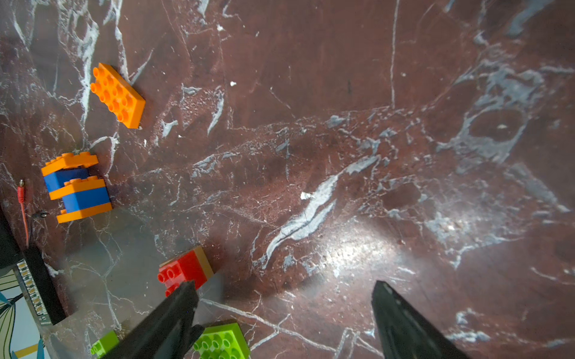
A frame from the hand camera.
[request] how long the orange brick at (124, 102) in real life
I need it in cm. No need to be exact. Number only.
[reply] 7
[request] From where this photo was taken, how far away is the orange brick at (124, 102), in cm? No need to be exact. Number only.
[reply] 20
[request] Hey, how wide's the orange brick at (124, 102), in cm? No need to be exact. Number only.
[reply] 3
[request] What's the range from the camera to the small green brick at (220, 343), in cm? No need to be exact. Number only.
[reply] 21
